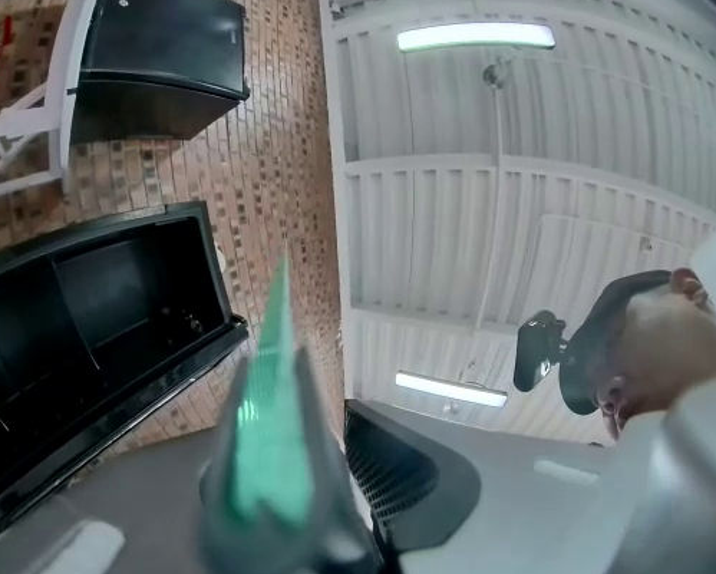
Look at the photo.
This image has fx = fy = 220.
The camera sees the point at (370, 373) at a depth of 2.95 meters.
Between the point at (192, 142) and the point at (220, 184), the greater distance from the camera belongs to the point at (220, 184).
From the viewpoint of this photo, the point at (418, 342) is 2.50 meters away.
Of the point at (337, 230) and the point at (276, 214), the shallower in depth is the point at (276, 214).
Relative to the camera, the point at (327, 389) sits at a depth of 2.15 meters.
The direct distance between the point at (220, 184) and the point at (337, 230) works out to 1.18 meters.
